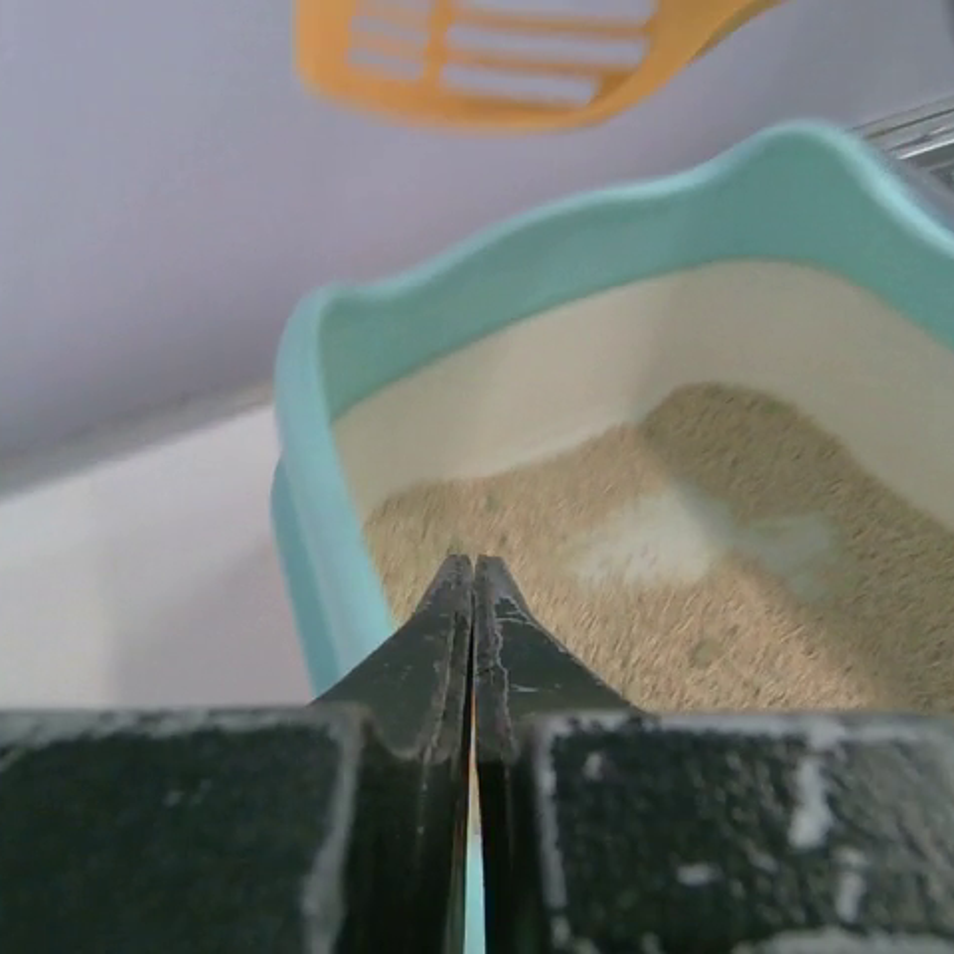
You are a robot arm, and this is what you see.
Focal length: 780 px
Tell me whether the jaws would still fall short of the litter @ 738,577 once pushed 29 cm along their axis. Write 1 for yes and 0 for no.

0

lateral offset of the litter @ 738,577 from the gripper fingers in cm? Positive means right.

13.3

